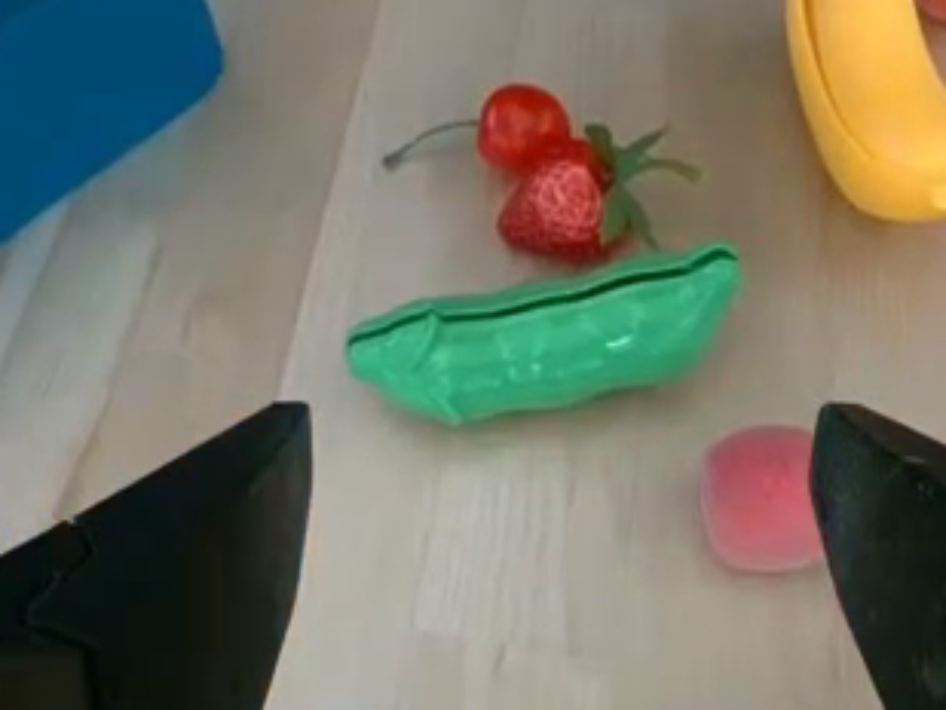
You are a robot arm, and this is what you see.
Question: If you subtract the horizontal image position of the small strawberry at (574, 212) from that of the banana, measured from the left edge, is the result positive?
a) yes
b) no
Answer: a) yes

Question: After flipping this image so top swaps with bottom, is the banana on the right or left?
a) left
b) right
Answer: b) right

